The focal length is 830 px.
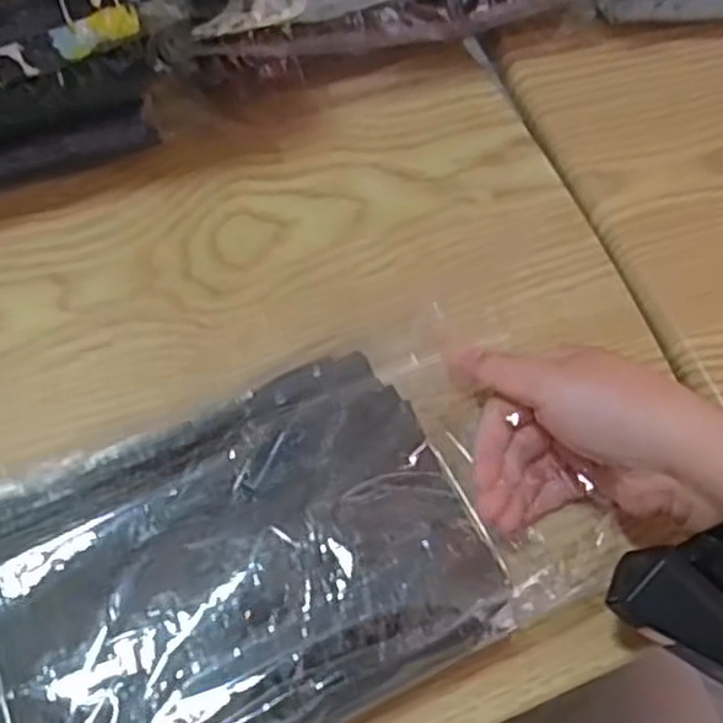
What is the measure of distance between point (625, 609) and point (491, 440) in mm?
89

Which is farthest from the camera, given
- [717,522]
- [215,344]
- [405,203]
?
[405,203]

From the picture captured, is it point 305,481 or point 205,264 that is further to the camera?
point 205,264

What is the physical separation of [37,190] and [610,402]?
0.336 meters

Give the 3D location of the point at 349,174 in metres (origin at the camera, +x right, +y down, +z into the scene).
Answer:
(-0.007, -0.110, 0.498)

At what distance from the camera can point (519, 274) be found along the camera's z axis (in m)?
0.464

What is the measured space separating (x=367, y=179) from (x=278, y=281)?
9.2 cm

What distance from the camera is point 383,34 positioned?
0.519m

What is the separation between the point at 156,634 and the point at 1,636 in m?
0.059

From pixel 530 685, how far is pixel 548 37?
1.380 feet

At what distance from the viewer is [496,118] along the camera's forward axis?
0.534 m

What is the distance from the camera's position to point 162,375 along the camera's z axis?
419mm

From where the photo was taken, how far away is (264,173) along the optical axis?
0.494 meters

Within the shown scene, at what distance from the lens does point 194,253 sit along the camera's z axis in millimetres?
460

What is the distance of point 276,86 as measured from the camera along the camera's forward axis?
0.520 meters

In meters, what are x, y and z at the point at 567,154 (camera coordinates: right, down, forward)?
(0.128, -0.127, 0.516)

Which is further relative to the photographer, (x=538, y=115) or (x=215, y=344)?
(x=538, y=115)

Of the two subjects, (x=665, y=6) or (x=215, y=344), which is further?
(x=665, y=6)

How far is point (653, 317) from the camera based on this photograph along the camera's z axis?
1.509ft

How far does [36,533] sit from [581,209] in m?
0.348

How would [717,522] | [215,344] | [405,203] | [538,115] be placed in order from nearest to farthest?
[717,522], [215,344], [405,203], [538,115]

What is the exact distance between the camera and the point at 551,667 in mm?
359

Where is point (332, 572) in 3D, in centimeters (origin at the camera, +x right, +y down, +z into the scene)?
(-1.2, 8.5, 32.6)
